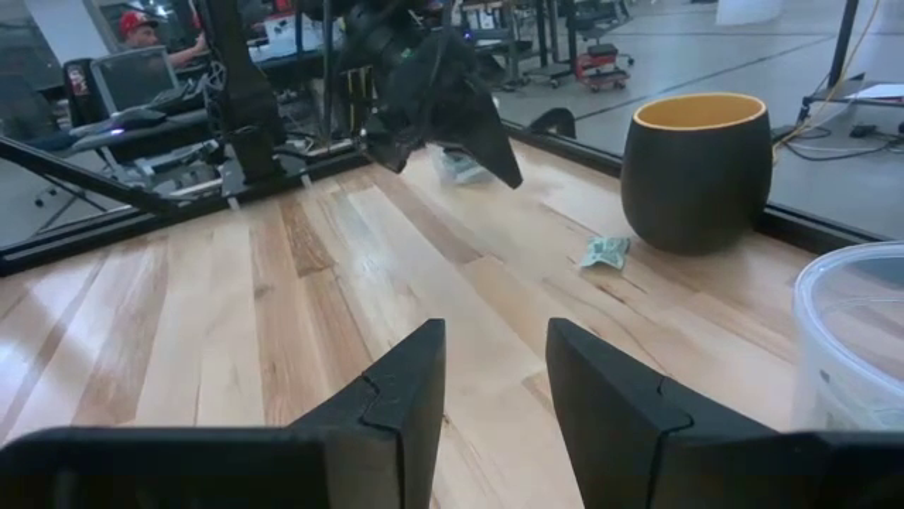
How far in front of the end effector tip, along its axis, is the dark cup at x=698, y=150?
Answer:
~217 millimetres
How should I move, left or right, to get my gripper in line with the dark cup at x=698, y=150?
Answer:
right
